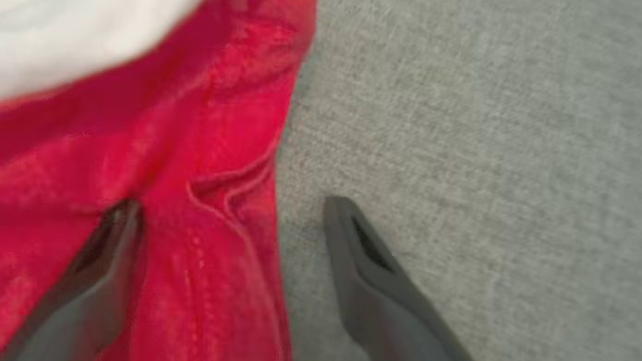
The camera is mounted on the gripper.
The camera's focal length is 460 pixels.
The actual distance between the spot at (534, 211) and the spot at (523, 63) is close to 3 centimetres.
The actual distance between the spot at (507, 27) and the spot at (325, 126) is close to 5 centimetres.
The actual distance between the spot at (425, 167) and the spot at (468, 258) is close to 2 centimetres.
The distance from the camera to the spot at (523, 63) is 11 centimetres.
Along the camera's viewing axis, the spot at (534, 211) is 10 centimetres out.
